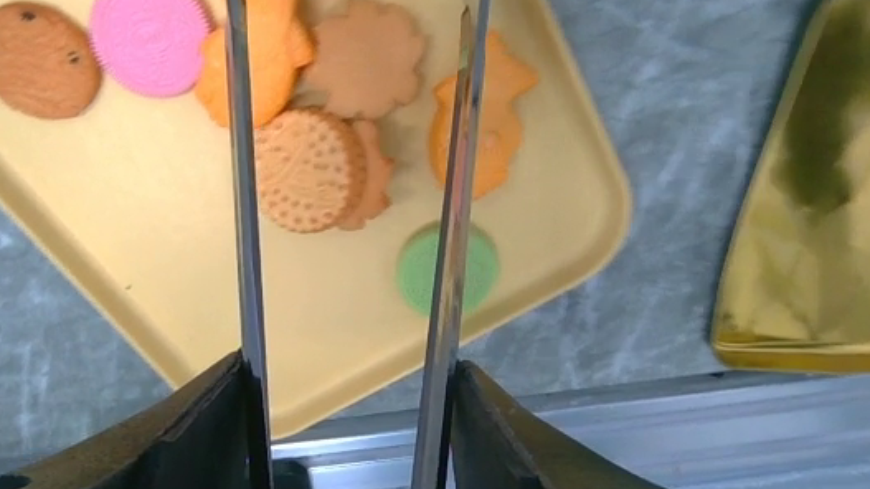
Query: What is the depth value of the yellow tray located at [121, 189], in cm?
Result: 26.8 cm
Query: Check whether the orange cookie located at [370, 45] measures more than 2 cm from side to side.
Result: yes
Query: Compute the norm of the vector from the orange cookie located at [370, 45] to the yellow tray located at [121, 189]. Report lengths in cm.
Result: 11.9 cm
